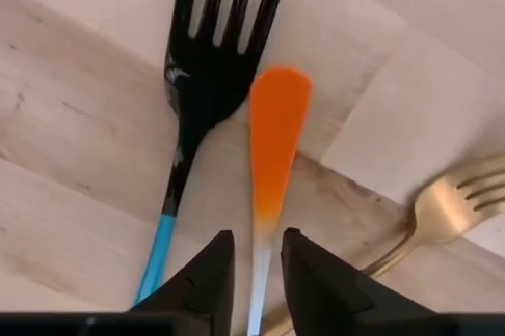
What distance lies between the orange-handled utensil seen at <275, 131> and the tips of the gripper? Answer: 1.4in.
